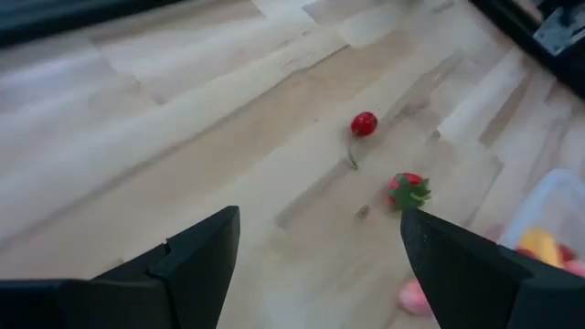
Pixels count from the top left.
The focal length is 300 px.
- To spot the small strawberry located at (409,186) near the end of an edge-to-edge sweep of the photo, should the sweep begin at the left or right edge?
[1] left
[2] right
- [1]
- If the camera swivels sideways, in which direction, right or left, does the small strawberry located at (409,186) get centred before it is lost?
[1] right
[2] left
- [1]
